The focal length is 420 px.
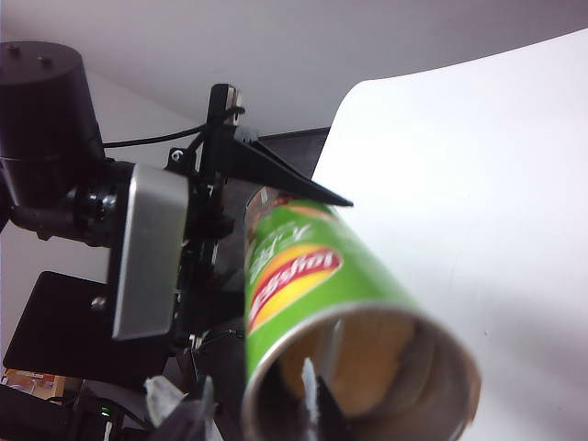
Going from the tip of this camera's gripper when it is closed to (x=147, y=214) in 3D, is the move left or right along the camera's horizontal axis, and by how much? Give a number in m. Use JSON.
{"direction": "left", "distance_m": 0.054}

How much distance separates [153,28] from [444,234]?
1523 mm

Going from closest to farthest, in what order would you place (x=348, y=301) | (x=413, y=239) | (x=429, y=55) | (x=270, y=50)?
(x=348, y=301)
(x=413, y=239)
(x=429, y=55)
(x=270, y=50)

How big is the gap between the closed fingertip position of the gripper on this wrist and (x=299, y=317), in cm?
2.7

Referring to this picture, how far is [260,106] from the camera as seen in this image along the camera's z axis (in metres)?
1.944

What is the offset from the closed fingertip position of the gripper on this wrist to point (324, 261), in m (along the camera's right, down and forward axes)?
(0.018, -0.022, 0.052)

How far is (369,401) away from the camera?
0.490ft

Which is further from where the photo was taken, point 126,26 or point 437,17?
point 126,26

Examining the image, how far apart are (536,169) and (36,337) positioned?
4.920ft

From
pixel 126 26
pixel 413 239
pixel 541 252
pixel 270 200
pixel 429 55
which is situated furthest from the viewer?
pixel 126 26

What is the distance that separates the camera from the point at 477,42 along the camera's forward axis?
100.8cm

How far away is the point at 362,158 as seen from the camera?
0.572 metres

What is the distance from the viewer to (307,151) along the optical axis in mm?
2163

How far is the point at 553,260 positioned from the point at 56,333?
4.871 feet

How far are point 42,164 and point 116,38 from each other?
1.830 m

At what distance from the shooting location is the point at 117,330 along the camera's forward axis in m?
0.179

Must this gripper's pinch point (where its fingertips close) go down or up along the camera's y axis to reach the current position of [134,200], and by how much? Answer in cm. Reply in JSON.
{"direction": "up", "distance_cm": 4.5}

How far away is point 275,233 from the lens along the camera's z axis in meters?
0.188

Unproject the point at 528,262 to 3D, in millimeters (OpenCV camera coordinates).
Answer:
(172, 32, 315)

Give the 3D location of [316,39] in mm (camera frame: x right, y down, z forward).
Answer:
(51, -538, 1251)

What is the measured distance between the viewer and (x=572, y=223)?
29.8cm

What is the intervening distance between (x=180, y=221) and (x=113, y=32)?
1.872 m

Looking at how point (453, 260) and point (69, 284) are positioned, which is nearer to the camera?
point (453, 260)

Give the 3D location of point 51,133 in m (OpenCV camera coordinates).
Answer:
(-0.129, -0.045, 0.218)

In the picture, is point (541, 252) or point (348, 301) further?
point (541, 252)

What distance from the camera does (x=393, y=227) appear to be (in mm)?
463

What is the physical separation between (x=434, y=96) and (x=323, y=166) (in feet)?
0.715
